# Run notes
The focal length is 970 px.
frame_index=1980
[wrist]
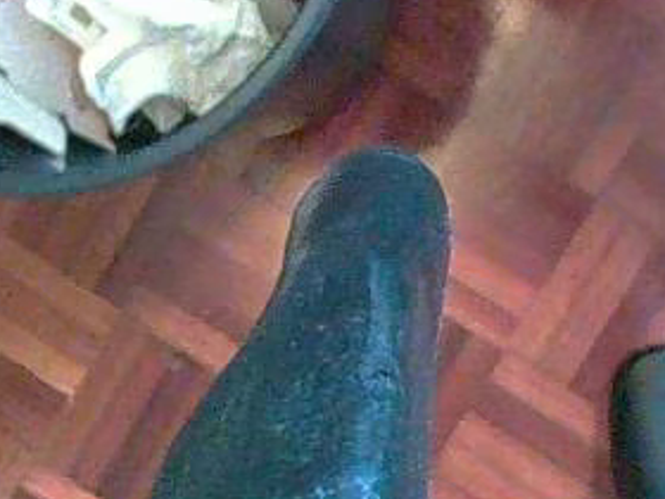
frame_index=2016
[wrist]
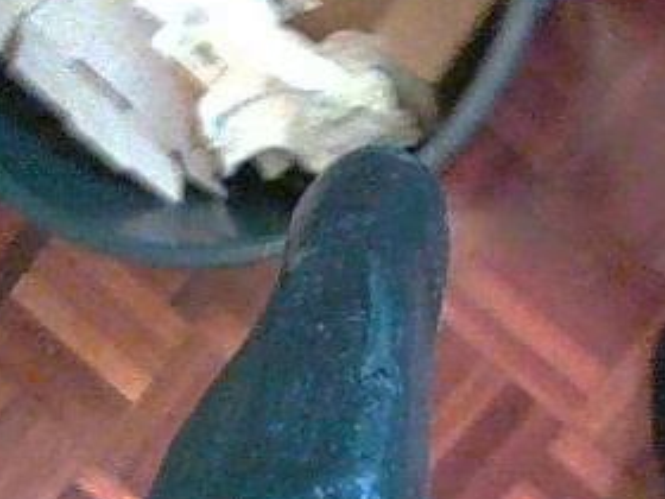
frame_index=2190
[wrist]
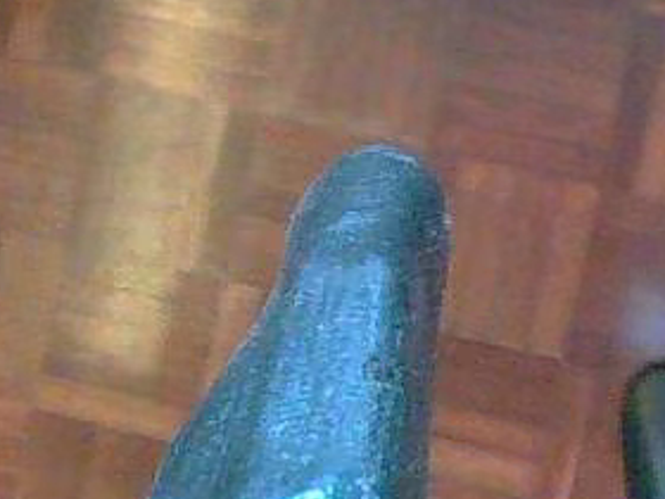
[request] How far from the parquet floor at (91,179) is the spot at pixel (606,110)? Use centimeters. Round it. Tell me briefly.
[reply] Looks like 38 cm.
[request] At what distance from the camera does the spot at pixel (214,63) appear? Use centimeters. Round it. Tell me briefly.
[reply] Approximately 71 cm.
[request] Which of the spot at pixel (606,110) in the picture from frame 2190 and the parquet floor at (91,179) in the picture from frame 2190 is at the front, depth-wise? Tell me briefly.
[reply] The spot at pixel (606,110) in the picture from frame 2190 is closer to the camera.
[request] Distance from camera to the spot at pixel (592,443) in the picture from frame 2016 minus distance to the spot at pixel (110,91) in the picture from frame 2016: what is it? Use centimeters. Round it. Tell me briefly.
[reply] Depth difference is 17 cm.
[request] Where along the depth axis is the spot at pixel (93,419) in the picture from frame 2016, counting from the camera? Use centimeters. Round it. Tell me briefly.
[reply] The spot at pixel (93,419) in the picture from frame 2016 sits about 71 cm away.
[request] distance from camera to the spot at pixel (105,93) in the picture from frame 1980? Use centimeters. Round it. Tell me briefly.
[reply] The depth is 48 cm.
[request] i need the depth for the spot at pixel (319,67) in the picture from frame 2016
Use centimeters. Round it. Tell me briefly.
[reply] The camera is 44 cm from the spot at pixel (319,67) in the picture from frame 2016.
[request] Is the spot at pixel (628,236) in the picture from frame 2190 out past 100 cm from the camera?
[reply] No
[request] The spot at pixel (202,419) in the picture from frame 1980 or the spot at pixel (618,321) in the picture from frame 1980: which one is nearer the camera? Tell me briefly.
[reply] Going with the spot at pixel (202,419) in the picture from frame 1980.
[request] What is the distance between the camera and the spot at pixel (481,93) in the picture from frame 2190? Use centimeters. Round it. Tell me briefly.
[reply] 67 cm or so.
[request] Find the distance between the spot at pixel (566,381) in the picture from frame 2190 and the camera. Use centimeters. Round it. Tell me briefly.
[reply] Depth: 67 cm.
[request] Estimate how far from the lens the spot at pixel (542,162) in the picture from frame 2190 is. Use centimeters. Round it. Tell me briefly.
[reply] Looks like 66 cm.
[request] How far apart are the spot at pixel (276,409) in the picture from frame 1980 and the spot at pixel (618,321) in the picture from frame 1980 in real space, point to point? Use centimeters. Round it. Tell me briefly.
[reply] Looks like 59 cm.
